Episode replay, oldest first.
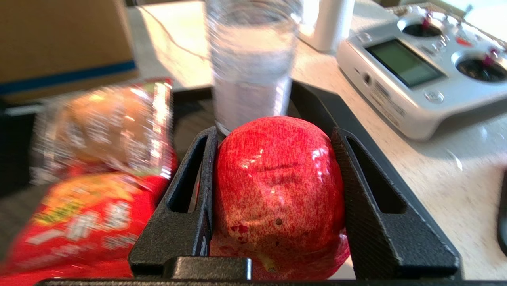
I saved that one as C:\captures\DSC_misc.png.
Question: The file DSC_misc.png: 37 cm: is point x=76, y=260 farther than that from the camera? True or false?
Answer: false

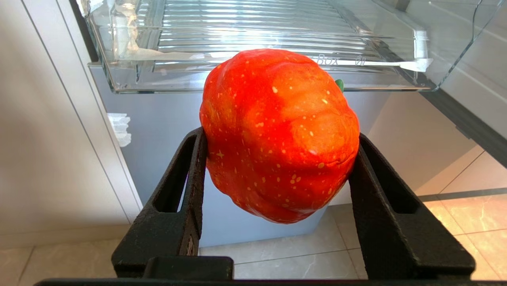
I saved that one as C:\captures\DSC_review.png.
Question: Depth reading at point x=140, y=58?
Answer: 31.0 cm

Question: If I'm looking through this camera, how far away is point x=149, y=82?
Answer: 30.3 cm

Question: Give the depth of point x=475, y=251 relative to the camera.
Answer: 111.9 cm

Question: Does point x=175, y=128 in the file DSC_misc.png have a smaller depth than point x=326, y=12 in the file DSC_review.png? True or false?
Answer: true

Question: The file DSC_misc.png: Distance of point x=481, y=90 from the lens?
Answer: 24.6 cm

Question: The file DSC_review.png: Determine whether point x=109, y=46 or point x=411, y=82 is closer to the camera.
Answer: point x=109, y=46

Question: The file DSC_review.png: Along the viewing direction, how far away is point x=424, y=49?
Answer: 41.1 cm

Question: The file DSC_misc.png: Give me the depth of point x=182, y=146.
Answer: 25.3 cm

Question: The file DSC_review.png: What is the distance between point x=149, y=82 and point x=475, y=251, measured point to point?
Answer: 149.2 cm

